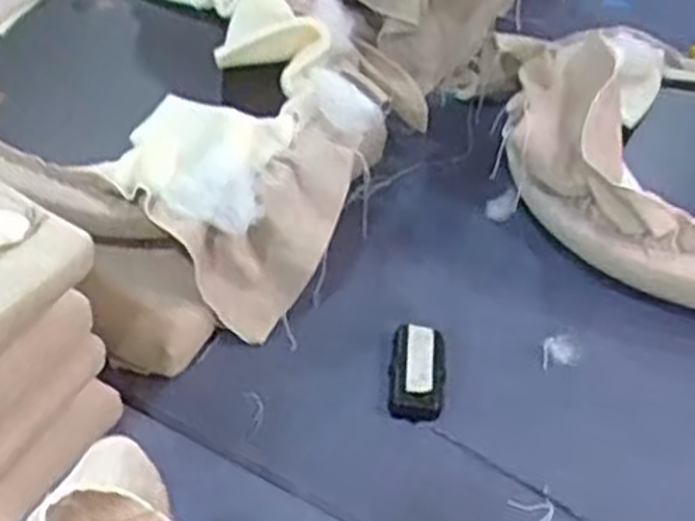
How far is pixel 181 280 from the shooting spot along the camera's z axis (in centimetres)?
90.7

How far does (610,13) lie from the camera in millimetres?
1546

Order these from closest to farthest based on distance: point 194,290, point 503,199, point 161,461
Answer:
point 161,461 → point 194,290 → point 503,199

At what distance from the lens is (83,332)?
0.756 meters

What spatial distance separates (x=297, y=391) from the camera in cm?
91.8

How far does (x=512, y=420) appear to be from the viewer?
933mm

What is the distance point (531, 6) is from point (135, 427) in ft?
3.203

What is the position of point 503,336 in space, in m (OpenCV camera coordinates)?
(0.155, 0.076, 0.948)

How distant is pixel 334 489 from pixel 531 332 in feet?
0.851

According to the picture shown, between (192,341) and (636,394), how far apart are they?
0.440 m

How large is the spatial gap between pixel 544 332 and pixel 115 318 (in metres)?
0.423

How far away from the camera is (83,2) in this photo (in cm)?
120.4

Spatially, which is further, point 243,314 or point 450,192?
point 450,192

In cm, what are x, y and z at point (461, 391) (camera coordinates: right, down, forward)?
(11.4, 13.2, 95.1)

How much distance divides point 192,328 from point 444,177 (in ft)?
1.295

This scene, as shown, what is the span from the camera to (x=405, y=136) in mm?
1178

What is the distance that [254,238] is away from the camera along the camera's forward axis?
0.913m

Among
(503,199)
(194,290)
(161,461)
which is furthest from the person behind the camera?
(503,199)

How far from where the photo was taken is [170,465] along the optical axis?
820 millimetres

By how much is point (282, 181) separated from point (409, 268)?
0.166 meters

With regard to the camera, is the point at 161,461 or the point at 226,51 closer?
the point at 161,461

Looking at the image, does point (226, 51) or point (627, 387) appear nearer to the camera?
point (627, 387)

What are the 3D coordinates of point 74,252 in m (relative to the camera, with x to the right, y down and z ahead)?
(-0.202, -0.006, 0.688)
